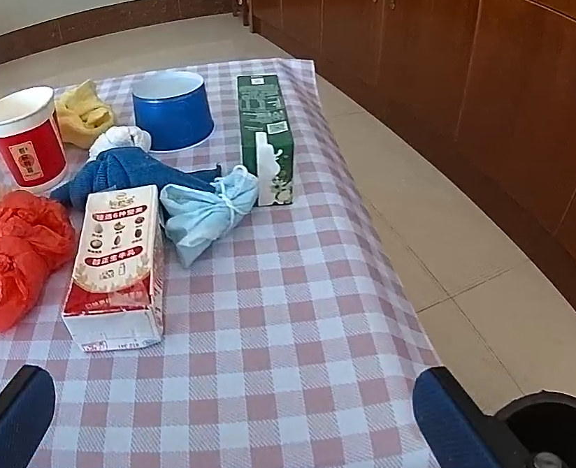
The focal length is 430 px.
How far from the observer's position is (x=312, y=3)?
4.983 feet

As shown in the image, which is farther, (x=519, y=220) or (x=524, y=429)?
(x=519, y=220)

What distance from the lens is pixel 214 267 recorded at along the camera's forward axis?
27.5 centimetres

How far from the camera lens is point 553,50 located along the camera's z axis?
2.263ft

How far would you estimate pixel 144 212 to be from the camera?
263mm

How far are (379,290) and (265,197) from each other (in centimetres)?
10.8

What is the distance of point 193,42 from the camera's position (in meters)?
2.067

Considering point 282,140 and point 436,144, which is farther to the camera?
point 436,144

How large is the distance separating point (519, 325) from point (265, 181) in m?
0.737

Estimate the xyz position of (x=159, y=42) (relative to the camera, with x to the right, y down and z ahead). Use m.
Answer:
(-0.682, -1.064, 2.120)

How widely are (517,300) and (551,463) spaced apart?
2.963ft

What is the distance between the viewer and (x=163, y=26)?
2.367 meters

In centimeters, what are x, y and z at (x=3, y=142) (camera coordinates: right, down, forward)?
(-23.4, -7.9, 29.4)

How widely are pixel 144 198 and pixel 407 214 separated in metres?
0.861

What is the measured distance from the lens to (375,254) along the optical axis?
0.311m

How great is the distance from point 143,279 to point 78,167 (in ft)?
0.675

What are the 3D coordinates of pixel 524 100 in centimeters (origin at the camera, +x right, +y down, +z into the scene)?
(52.9, -29.0, 81.2)

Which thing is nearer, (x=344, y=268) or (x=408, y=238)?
(x=344, y=268)

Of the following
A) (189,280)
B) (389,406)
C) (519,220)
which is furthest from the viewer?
(519,220)

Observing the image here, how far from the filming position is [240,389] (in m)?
0.211

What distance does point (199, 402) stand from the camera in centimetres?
20.4

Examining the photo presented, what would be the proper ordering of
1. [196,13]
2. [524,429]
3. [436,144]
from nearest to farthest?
[524,429], [436,144], [196,13]

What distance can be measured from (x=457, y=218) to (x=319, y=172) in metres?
0.792
